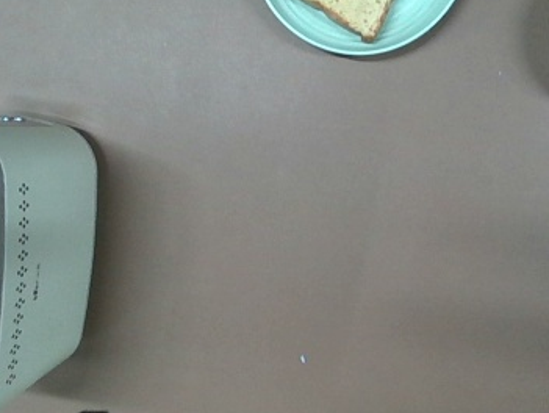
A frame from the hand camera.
Guess how far the spot at (x=114, y=186) is from the lens. Give it in inches. Format: JSON
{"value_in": 25}

How far is the spot at (x=463, y=158) from where the picture was taken? Give it in inches. Format: JSON
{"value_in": 22}

Straight-line distance, the spot at (x=463, y=158) to the spot at (x=165, y=308)? Give it in inches. Format: JSON
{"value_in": 13}

I'd like the distance from the camera to the spot at (x=180, y=310). Give it in inches. Format: JSON
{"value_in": 25}

How far away does the spot at (x=335, y=263) sit from the point where this was shot? Give it in inches. Format: JSON
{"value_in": 24}

